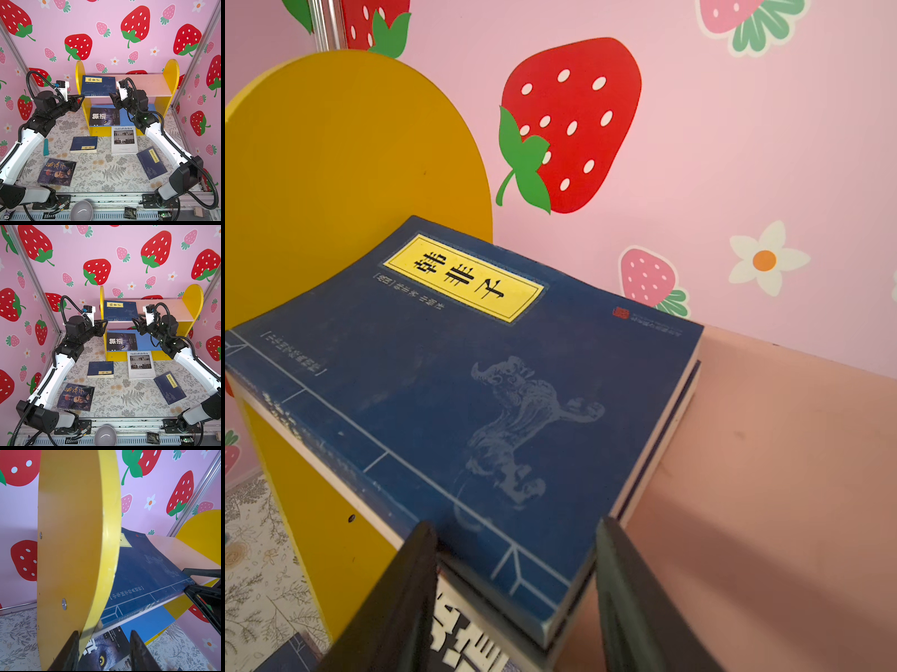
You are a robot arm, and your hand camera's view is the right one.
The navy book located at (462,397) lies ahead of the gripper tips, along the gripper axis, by 4.9 cm.
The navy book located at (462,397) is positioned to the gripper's left.
